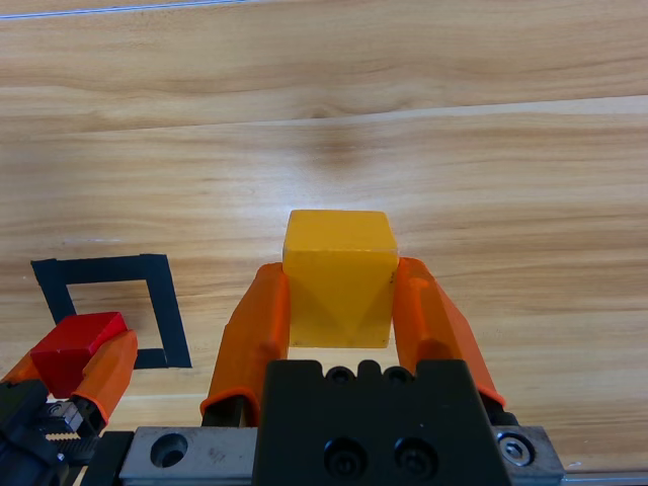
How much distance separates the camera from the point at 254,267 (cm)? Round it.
29 cm.
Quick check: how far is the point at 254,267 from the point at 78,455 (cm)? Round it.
15 cm.
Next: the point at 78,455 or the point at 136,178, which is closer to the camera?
The point at 78,455.
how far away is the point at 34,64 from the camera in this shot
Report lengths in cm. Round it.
24 cm.
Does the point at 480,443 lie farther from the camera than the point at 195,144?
No.
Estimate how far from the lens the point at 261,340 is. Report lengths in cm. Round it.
10 cm.
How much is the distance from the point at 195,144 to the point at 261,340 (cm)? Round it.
19 cm.
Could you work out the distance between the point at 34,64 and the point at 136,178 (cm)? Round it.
9 cm.
